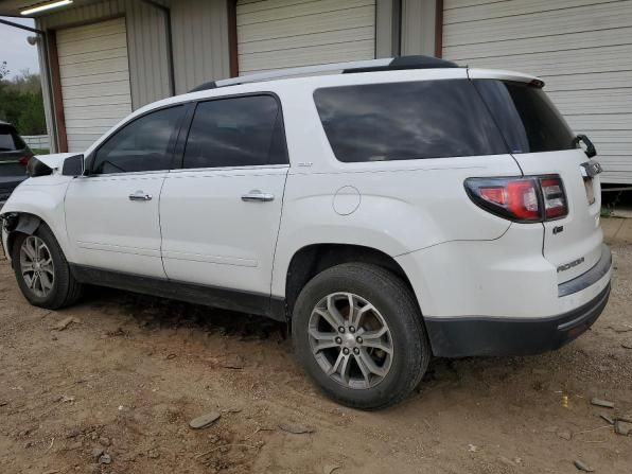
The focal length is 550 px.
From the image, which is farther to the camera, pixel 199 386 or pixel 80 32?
pixel 80 32

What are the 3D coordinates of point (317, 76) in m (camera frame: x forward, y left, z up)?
(3.35, -0.01, 0.97)

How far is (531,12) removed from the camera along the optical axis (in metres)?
7.85

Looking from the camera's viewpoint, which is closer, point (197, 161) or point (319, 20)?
point (197, 161)

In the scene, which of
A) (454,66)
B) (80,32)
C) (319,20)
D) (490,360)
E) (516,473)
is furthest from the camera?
(80,32)

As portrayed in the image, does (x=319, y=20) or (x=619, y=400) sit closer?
(x=619, y=400)

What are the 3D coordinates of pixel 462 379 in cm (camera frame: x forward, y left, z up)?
(353, -94, -91)

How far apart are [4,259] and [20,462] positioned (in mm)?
5260

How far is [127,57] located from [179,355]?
34.9ft

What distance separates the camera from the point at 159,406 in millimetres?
3280

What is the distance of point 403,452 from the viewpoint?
2788mm

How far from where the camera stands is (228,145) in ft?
12.1

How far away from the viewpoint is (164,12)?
11731mm

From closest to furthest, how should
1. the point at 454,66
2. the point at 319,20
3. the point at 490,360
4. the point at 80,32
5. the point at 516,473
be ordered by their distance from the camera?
the point at 516,473, the point at 454,66, the point at 490,360, the point at 319,20, the point at 80,32

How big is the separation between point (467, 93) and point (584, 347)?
7.28 feet

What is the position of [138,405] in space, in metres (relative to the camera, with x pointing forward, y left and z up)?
(3.29, 1.05, -1.00)

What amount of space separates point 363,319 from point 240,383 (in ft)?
3.28

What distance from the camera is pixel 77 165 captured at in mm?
4476

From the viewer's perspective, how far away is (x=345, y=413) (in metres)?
3.16

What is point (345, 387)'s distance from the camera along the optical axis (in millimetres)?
3175

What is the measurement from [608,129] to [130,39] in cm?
1001

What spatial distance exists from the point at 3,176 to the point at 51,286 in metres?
4.48

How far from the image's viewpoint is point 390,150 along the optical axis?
299cm
